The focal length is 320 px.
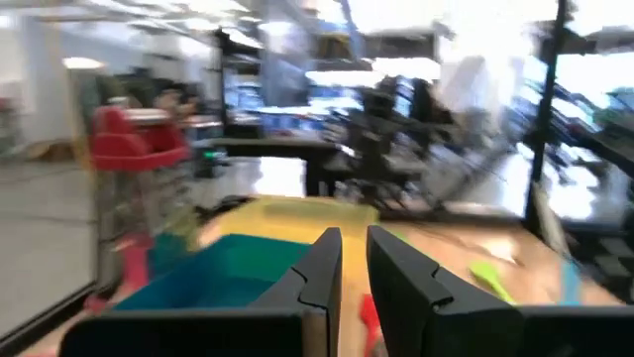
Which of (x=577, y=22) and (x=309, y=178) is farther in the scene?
(x=309, y=178)

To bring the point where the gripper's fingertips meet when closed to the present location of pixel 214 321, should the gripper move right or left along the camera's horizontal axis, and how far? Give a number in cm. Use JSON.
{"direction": "left", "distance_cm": 2.2}

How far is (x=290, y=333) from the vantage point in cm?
3.6

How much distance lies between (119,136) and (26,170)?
480.1 centimetres

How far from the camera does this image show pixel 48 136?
3826 millimetres

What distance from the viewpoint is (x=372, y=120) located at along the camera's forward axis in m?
0.605

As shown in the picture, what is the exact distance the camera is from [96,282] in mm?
389

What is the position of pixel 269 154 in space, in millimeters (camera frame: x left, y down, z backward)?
(172, -97, -1115)

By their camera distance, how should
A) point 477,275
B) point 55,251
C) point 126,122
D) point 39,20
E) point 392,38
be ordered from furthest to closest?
point 39,20 → point 392,38 → point 55,251 → point 477,275 → point 126,122

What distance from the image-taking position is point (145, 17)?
3607mm

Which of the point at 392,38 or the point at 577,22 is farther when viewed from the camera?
the point at 392,38

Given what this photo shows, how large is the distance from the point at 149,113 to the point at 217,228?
13.44 inches

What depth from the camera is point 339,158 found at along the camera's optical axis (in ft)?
3.634

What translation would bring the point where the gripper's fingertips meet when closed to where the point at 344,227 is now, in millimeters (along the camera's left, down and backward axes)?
(-42, 76, -567)

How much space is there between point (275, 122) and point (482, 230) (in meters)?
0.786

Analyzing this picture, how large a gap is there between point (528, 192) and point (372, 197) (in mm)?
338

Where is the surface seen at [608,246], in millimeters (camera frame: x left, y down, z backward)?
(-615, 136, -675)

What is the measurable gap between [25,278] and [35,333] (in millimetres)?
2205

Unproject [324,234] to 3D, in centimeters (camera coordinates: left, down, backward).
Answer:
(-0.1, 1.6, -9.7)

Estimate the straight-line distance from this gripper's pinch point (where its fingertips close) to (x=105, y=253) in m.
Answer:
0.382

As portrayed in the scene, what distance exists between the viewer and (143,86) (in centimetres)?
376.7

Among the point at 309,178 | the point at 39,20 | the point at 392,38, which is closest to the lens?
the point at 309,178

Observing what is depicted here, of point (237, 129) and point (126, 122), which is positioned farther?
point (237, 129)

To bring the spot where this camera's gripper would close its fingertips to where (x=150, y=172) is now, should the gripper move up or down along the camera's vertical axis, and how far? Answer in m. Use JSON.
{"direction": "up", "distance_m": 0.031}

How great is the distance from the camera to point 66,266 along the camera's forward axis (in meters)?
2.097

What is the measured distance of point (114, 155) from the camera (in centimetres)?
35.3

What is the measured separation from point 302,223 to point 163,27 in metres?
3.917
